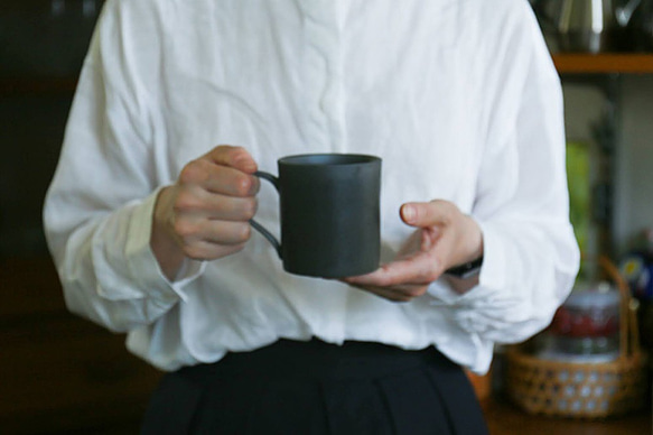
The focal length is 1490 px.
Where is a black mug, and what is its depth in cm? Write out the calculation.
Pixel: (327, 214)
Edges: (324, 154), (330, 277)
Apparent span = √((330 - 324)² + (277 - 154)²) = 123 px
Physical span ≈ 10.5 cm
Depth = focal length · physical span / apparent span = 1490 · 10.5 / 123 = 127.2 cm
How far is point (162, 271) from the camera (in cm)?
140.0
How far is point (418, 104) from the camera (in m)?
1.453
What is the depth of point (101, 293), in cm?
142.9
